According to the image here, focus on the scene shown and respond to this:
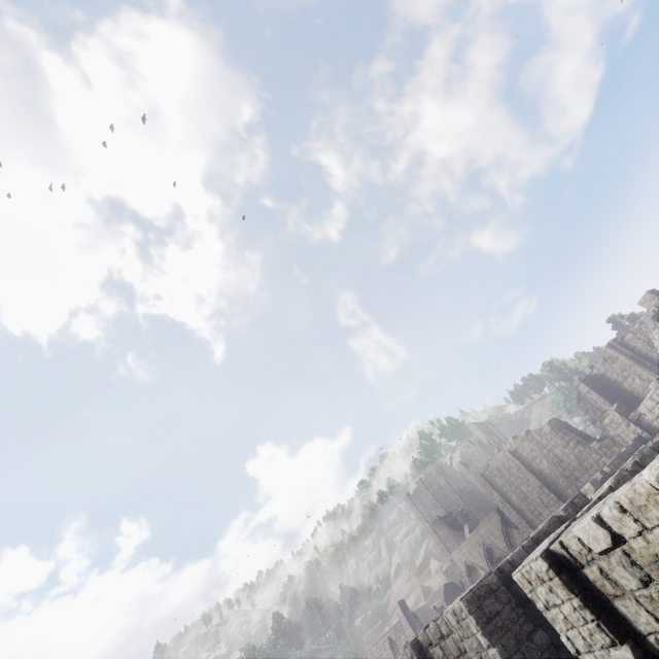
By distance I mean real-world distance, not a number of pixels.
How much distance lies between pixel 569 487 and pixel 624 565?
27138mm

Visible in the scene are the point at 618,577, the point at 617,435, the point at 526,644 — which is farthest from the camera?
the point at 617,435

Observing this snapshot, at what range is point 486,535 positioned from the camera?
112ft

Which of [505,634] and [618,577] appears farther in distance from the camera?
[505,634]

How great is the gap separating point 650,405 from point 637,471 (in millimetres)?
18410

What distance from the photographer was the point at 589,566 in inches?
211

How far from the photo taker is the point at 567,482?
26.0 meters

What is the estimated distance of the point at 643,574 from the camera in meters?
4.65

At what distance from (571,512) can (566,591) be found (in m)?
6.27

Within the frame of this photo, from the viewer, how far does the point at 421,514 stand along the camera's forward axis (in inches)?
2494

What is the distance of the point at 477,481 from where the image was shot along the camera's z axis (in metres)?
33.5

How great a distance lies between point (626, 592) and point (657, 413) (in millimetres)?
21973

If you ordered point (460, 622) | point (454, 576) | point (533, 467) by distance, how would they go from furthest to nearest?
point (454, 576) > point (533, 467) > point (460, 622)

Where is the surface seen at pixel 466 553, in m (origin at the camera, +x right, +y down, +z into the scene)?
(15.11, 24.62, 36.22)

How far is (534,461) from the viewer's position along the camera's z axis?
27984 mm

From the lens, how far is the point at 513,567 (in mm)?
9297

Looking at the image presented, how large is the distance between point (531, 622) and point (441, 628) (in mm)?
3099

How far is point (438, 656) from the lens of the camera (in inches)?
415

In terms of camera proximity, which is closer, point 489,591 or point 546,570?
point 546,570

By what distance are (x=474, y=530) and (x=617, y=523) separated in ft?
123

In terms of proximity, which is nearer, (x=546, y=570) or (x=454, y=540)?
(x=546, y=570)

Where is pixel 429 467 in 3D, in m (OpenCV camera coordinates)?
(19.00, 26.22, 62.38)

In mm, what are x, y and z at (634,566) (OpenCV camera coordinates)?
(4376, 3402, 4723)
